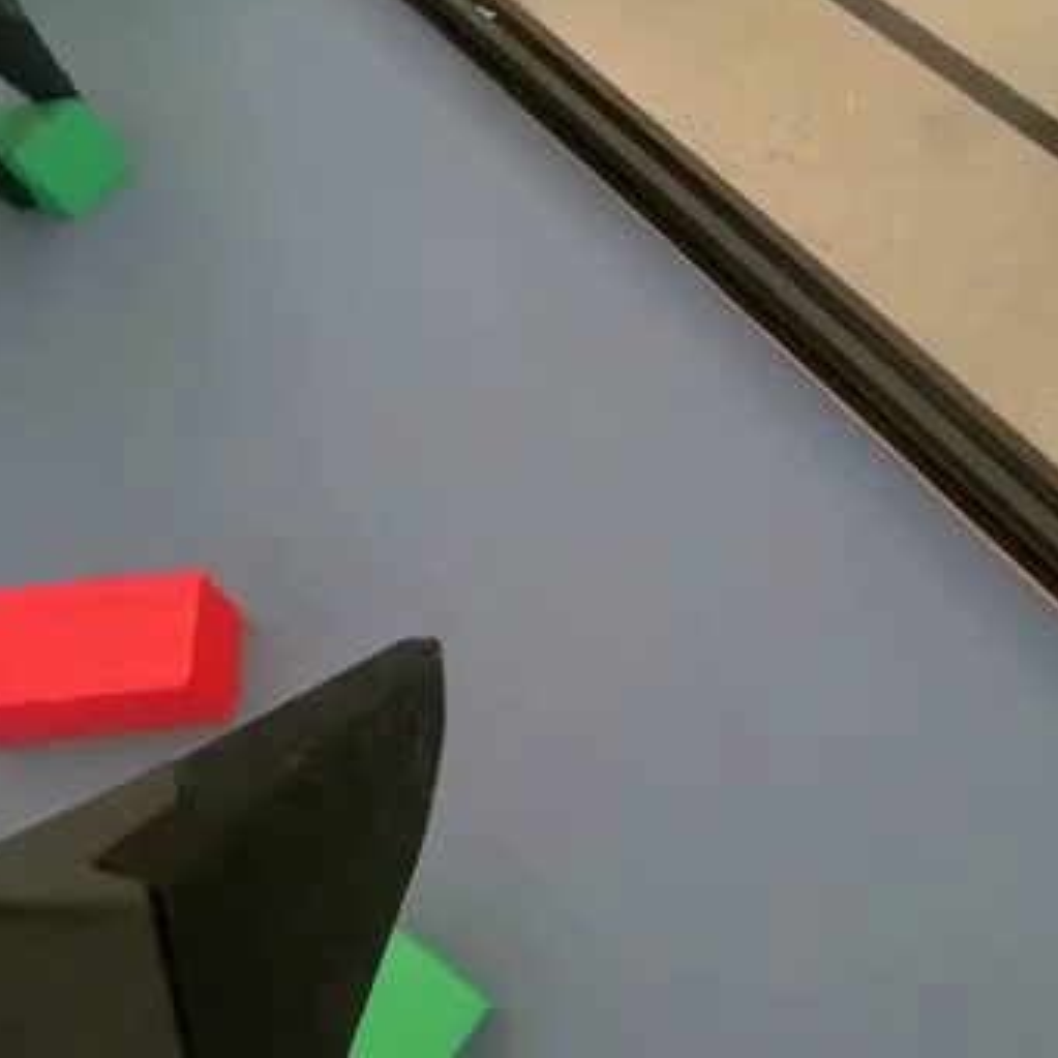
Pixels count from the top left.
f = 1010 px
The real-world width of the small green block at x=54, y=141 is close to 1.7 inches.
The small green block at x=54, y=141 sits 12.7 inches from the camera.
